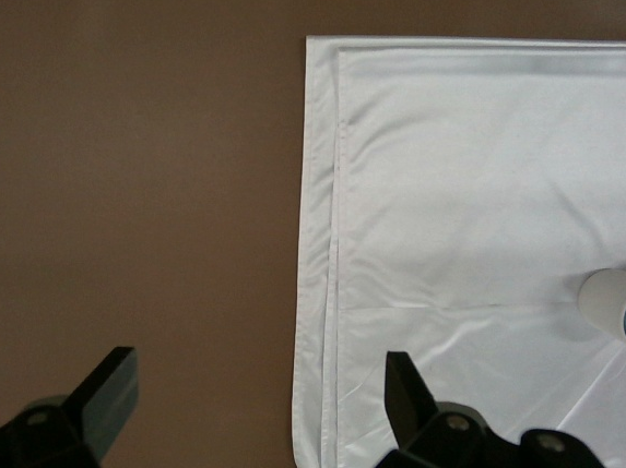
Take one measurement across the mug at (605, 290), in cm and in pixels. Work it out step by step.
Physical span ≈ 8.6 cm
Opposite edges: (605, 268), (605, 331)
Span in the image = 331 − 268 = 63 px
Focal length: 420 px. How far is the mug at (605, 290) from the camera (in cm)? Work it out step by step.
Distance from the camera = focal length × physical span ÷ span in the image = 420 × 8.6 ÷ 63 = 57.3 cm
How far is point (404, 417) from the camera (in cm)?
12.3
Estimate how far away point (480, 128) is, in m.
0.566
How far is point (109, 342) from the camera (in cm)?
60.5
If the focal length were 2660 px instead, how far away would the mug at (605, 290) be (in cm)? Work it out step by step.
Distance from the camera = focal length × physical span ÷ span in the image = 2660 × 8.6 ÷ 63 = 363.1 cm
